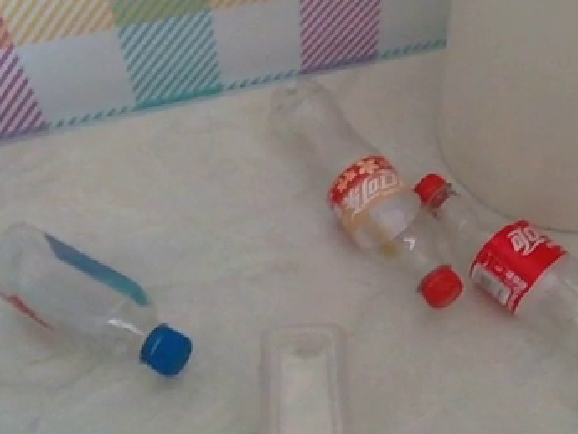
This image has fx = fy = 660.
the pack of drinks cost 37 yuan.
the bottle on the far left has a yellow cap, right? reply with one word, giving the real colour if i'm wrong blue
Report the depth value at the round white bin @ (573, 71). 42.3 cm
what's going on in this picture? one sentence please a few clear plastic bottles are lying on a pale surface near a clear tray-like thing and a big whitish rounded object, with a checked pattern along the back.
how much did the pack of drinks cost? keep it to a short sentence it cost 37 yuan.
The spot at (402, 362) or the spot at (283, 160): which one is farther away from the camera? the spot at (283, 160)
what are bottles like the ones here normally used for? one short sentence they're normally used for holding drinks.
How far is the spot at (479, 419) from me, looking through this camera? 44.8 cm
